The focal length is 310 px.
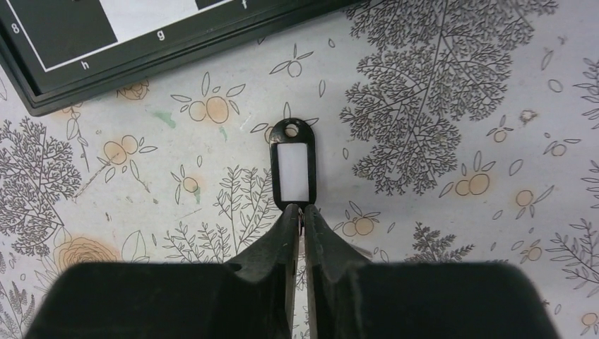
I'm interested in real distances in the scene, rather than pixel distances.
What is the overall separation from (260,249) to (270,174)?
0.069 m

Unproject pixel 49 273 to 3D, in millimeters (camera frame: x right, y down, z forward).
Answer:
(-156, 62, 186)

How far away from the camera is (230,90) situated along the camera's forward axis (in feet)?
0.470

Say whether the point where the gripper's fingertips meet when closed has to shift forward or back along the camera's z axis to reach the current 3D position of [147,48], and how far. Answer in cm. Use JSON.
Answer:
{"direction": "back", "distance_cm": 2.9}

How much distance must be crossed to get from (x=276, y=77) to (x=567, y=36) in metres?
0.124

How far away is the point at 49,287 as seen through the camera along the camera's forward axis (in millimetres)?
32

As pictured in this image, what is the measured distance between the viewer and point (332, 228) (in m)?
0.162

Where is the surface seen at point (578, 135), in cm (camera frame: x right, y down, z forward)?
(12.7, -1.7, 13.8)

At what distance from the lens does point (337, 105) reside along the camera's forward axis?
0.142 metres

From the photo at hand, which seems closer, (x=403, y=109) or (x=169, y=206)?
(x=403, y=109)

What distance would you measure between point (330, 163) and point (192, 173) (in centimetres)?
7.1

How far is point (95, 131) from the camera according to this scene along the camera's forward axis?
154 millimetres

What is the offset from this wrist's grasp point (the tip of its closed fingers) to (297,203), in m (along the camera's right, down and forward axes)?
(-0.002, -0.003, 0.006)

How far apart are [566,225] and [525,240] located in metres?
0.020

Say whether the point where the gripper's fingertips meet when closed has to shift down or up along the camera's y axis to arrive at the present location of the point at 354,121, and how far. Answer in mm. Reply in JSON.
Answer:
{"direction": "up", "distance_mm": 43}

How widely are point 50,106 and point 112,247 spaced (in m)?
0.086

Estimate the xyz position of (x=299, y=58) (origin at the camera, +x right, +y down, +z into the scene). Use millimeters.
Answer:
(-1, -51, 136)

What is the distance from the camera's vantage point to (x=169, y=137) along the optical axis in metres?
0.153

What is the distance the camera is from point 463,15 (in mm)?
126

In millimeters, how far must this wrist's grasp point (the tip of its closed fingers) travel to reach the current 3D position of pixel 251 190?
29

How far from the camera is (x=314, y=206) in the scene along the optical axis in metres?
0.148

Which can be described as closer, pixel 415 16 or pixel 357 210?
pixel 415 16

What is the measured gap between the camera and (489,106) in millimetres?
137

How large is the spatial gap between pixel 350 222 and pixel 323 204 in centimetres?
1.8
